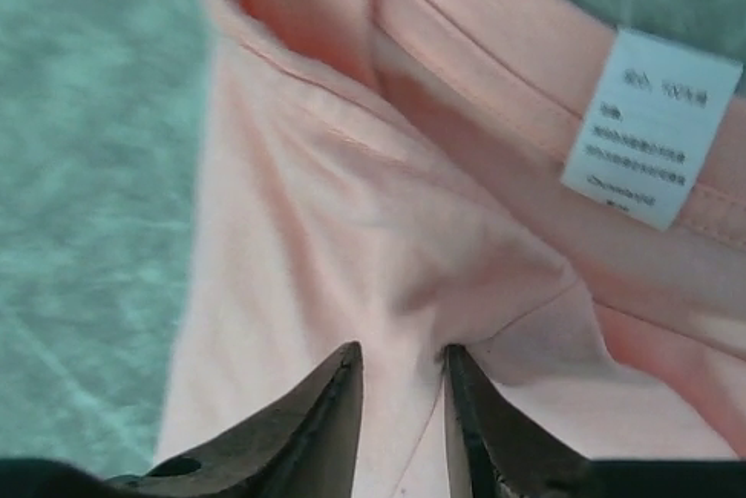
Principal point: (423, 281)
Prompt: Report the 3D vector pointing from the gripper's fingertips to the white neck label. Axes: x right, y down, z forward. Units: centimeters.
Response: [5.2, -5.2, -2.9]

